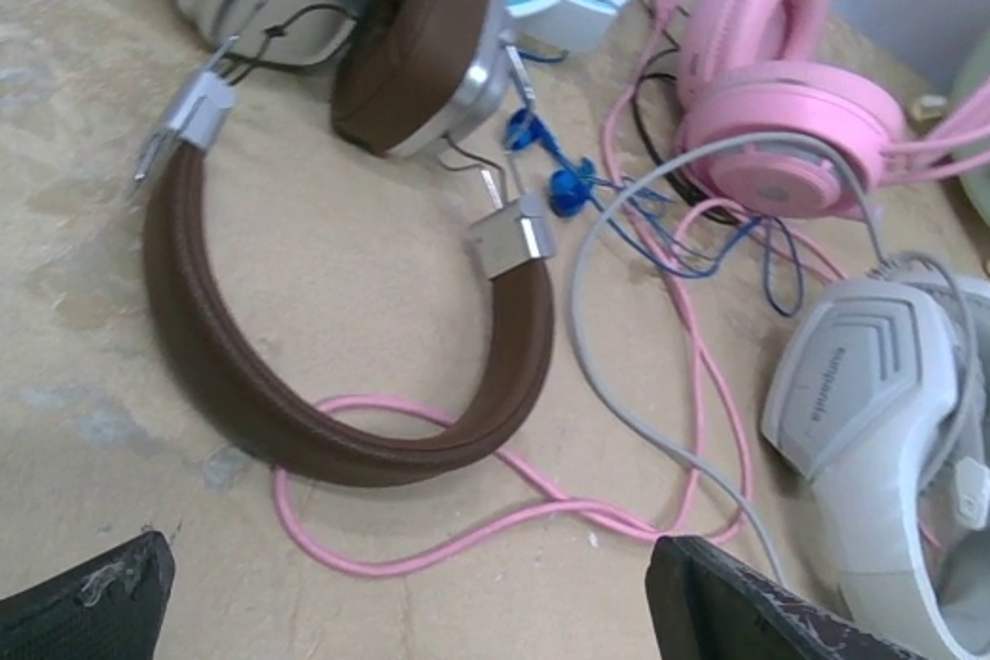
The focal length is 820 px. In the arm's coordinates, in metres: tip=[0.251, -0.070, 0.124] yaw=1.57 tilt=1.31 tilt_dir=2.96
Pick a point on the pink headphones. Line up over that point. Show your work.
Pink headphones: pixel (755, 90)
Where the gripper would land: (216, 642)
Gap right in the picture ≈ 0.207 m
Gap up in the picture ≈ 0.271 m
Picture right, in the arm's axes = (cos(yaw), sin(yaw)) = (cos(1.57), sin(1.57)) = (0.001, 1.000)
Picture up, in the arm's axes = (-sin(yaw), cos(yaw)) = (-1.000, 0.001)
Move = gap right × picture right + gap up × picture up = 0.207 × (0.001, 1.000) + 0.271 × (-1.000, 0.001) = (-0.271, 0.207) m
Target = tip + move = (0.251, -0.070) + (-0.271, 0.207) = (-0.020, 0.137) m
Length of the move = √((-0.271)² + 0.207²) = 0.341 m
Already lined up (within 0.02 m)? 0.341 ≥ 0.02, so no
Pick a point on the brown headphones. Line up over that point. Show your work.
Brown headphones: pixel (420, 80)
Where the gripper would land: (216, 642)
Gap right in the picture ≈ 0.030 m
Gap up in the picture ≈ 0.188 m
Picture right, in the arm's axes = (cos(yaw), sin(yaw)) = (cos(1.57), sin(1.57)) = (0.001, 1.000)
Picture up, in the arm's axes = (-sin(yaw), cos(yaw)) = (-1.000, 0.001)
Move = gap right × picture right + gap up × picture up = 0.030 × (0.001, 1.000) + 0.188 × (-1.000, 0.001) = (-0.188, 0.030) m
Target = tip + move = (0.251, -0.070) + (-0.188, 0.030) = (0.063, -0.040) m
Length of the move = √((-0.188)² + 0.030²) = 0.190 m
Already lined up (within 0.02 m)? 0.190 ≥ 0.02, so no
